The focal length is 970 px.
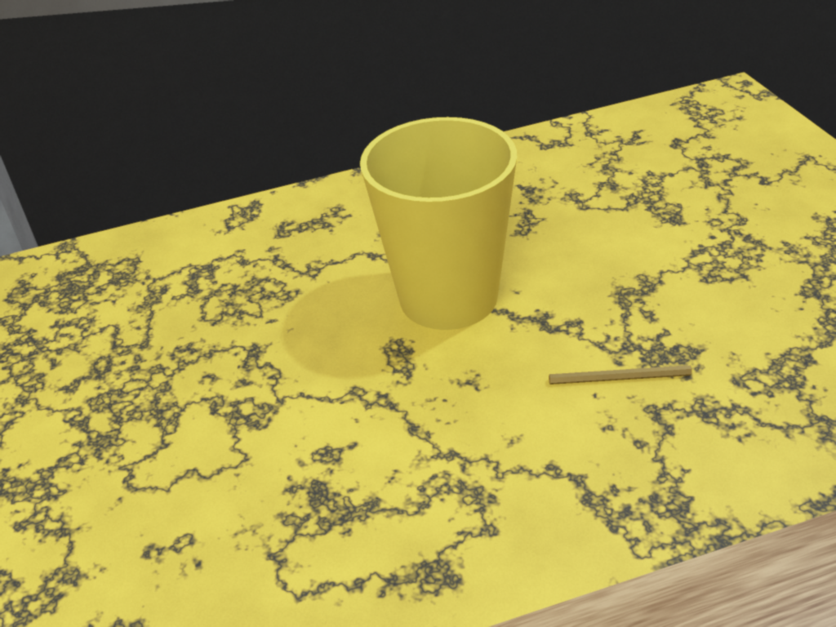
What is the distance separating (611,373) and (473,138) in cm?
13.7

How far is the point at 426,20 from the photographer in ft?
9.80

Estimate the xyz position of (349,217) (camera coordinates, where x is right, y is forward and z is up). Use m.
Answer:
(-0.042, 0.587, 0.058)

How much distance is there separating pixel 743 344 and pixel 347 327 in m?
0.20

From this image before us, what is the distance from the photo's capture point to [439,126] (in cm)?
49.4

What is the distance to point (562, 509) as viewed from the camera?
0.41 meters

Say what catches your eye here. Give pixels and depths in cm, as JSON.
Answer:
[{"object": "cup", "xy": [445, 232], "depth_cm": 45.2}]

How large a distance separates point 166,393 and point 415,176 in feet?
0.55

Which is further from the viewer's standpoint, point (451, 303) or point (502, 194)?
point (451, 303)

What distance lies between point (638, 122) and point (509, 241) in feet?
0.51

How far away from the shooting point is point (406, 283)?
0.49 m

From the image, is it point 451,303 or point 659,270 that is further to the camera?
point 659,270

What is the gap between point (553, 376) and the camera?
465mm

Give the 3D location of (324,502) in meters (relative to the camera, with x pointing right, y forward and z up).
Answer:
(-0.041, 0.424, -0.083)

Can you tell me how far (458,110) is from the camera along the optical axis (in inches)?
100.51

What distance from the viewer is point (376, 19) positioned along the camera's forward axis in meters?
3.03

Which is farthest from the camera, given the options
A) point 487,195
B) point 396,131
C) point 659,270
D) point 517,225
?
point 517,225

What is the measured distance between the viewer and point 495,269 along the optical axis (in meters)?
0.49
